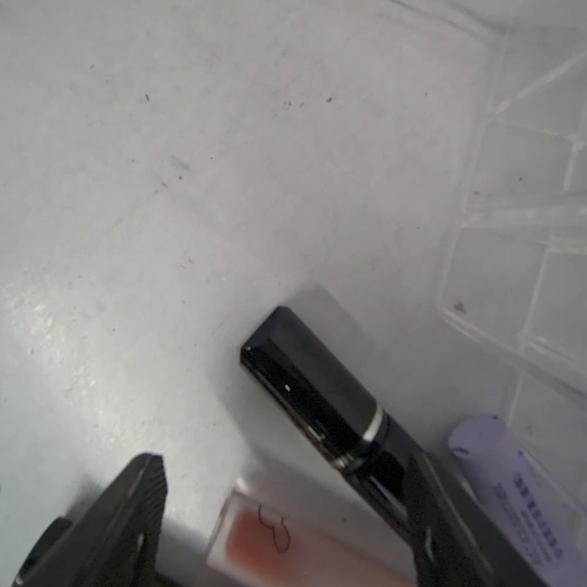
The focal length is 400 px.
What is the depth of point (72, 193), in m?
0.121
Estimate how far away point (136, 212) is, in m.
0.120
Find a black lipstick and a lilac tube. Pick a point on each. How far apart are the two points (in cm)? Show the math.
Black lipstick: pixel (353, 432), depth ≈ 10.4 cm
Lilac tube: pixel (521, 510), depth ≈ 10.6 cm
Gap across the image ≈ 5.0 cm
Depth gap = 10.6 − 10.4 = 0.2 cm
Distance = √(gap across the image² + depth gap²) = √(5.0² + 0.2²) = 5.0 cm
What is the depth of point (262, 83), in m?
0.117
